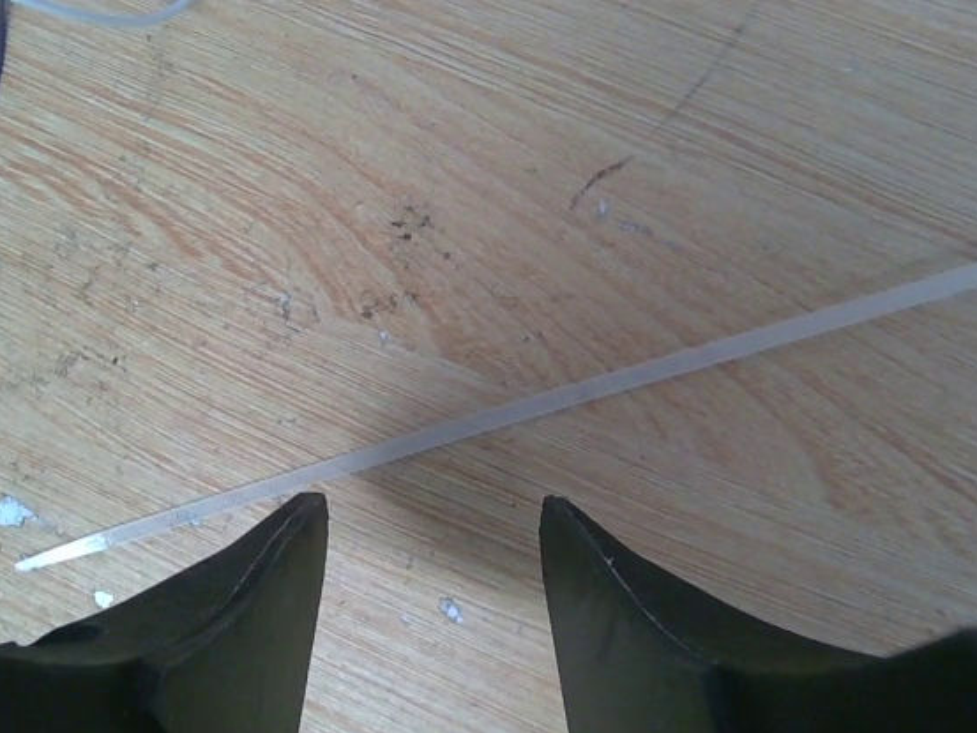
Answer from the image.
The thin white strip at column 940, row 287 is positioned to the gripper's right.
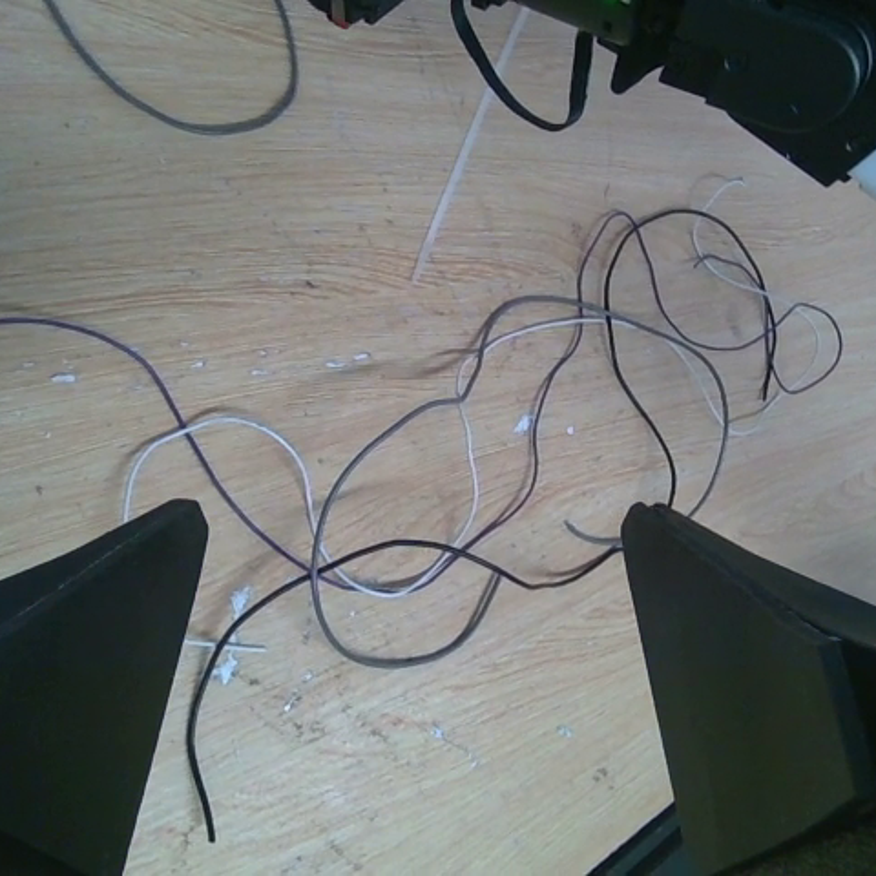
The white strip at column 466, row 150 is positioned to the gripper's right.
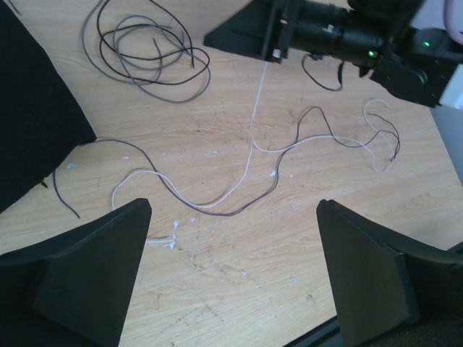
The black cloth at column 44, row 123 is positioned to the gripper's left.
